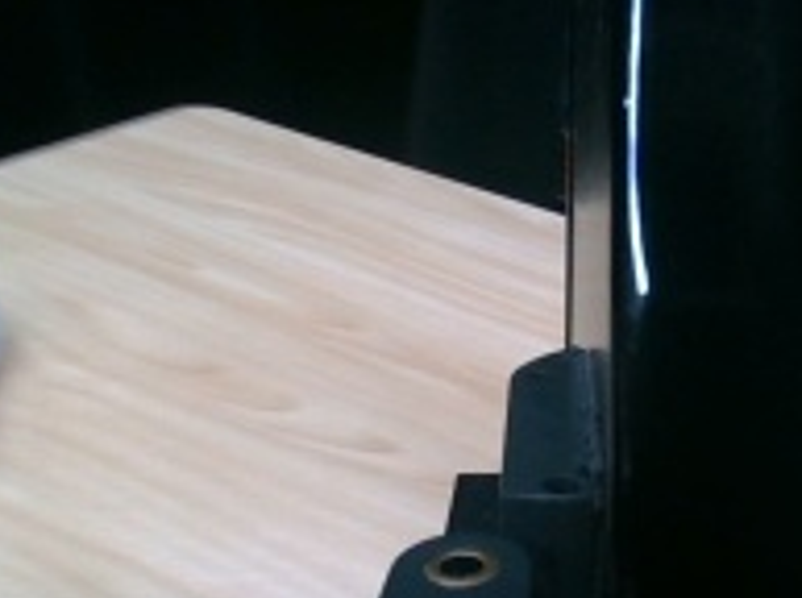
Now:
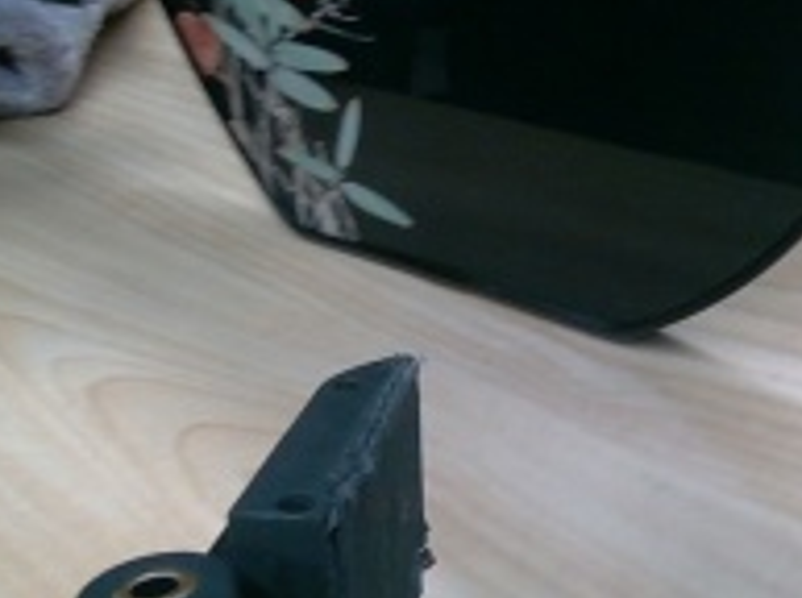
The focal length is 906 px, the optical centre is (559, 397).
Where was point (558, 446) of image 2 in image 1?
out of view
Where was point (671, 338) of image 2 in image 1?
out of view
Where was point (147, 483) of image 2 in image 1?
out of view
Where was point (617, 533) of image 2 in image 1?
out of view
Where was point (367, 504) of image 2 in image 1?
on the gripper
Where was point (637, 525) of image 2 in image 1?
out of view
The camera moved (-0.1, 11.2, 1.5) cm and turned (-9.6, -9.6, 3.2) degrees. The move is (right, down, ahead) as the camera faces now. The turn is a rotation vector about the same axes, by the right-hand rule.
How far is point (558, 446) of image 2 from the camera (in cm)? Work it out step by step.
Match in image 1: out of view, so can't triangulate
Depth ≈ 18.2 cm
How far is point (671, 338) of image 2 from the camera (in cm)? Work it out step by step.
Match in image 1: out of view, so can't triangulate
Depth ≈ 20.3 cm
